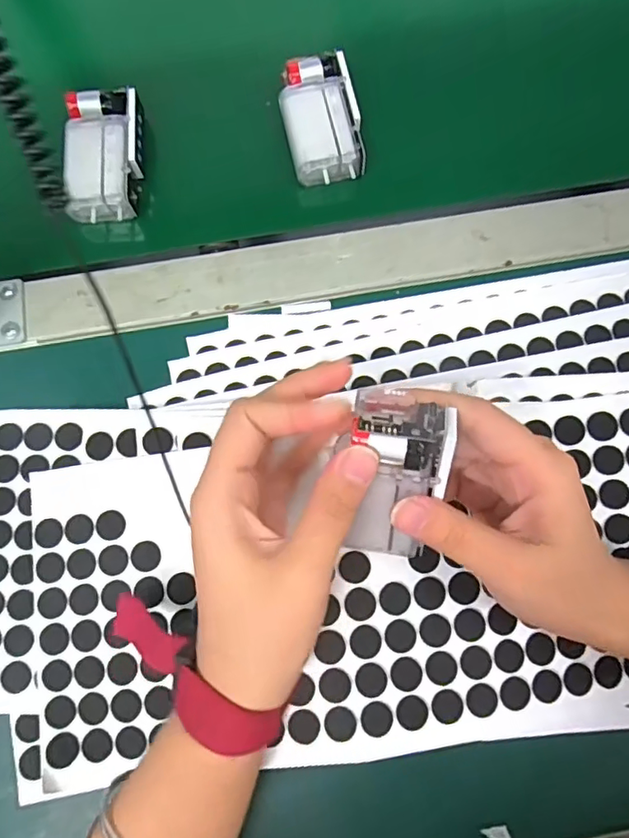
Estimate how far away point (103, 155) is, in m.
0.307
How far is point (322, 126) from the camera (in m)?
0.315
